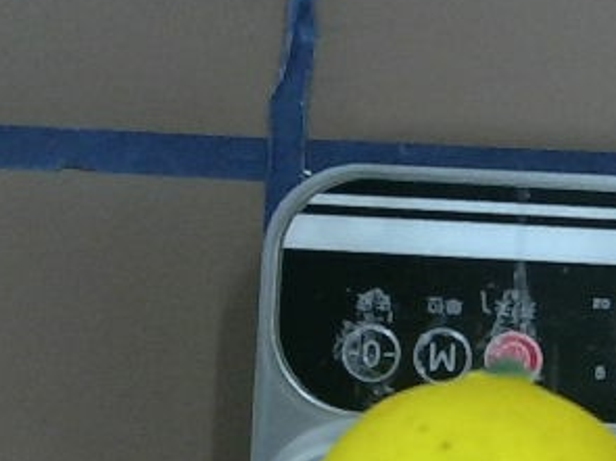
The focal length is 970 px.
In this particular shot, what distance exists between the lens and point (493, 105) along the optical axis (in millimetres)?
219

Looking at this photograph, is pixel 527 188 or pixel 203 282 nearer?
pixel 527 188

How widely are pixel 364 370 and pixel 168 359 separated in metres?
0.050

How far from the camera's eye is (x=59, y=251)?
0.227m

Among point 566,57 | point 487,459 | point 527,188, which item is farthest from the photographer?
point 566,57

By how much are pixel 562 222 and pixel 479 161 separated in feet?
0.107

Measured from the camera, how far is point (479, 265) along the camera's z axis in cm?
19.4

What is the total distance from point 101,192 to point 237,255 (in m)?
0.033

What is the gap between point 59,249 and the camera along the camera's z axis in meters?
0.227

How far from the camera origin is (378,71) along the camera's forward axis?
222 millimetres

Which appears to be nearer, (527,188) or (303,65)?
(527,188)

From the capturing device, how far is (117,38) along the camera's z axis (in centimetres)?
22.8

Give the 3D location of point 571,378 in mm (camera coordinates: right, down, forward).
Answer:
(52, 30, 189)

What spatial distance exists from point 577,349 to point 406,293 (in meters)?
0.036

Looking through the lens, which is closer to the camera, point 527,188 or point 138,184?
point 527,188

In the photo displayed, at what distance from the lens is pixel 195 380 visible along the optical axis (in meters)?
0.222

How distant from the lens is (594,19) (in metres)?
0.218

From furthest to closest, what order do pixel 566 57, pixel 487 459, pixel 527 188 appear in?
pixel 566 57
pixel 527 188
pixel 487 459

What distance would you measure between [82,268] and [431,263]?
3.18 inches

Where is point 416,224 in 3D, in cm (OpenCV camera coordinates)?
(2.2, -0.1, 19.6)

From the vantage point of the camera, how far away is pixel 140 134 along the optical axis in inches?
8.91

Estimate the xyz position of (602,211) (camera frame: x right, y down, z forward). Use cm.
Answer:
(5.9, -0.4, 19.1)

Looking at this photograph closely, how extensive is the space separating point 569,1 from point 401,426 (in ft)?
0.391
